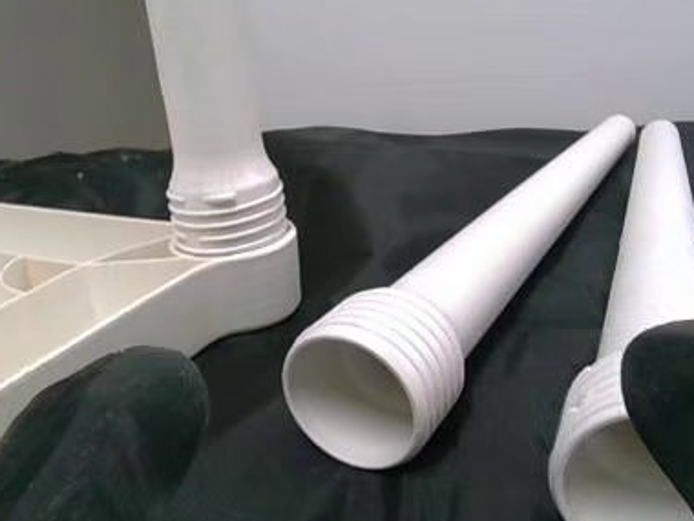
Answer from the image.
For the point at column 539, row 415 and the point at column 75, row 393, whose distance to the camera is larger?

The farther one is the point at column 539, row 415.

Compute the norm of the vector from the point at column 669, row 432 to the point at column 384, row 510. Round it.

Roughly 9 cm.

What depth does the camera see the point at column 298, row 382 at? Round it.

19 cm from the camera.

